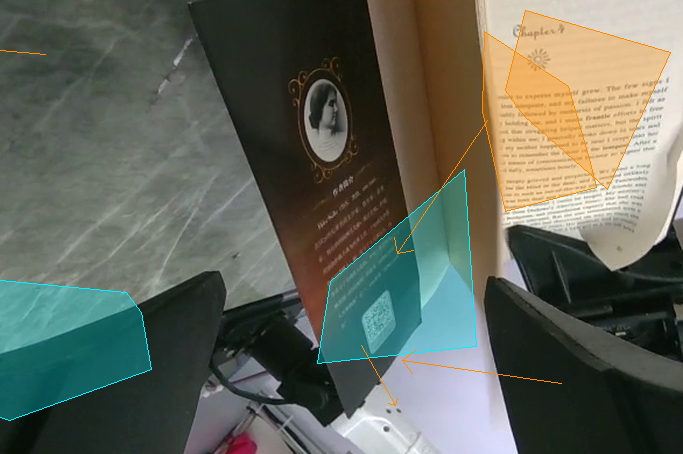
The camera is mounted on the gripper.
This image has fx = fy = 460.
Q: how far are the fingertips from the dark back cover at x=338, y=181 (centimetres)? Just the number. 5.7
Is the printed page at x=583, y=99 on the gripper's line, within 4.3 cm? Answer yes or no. No
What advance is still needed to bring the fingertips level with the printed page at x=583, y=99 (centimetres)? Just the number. 9.8
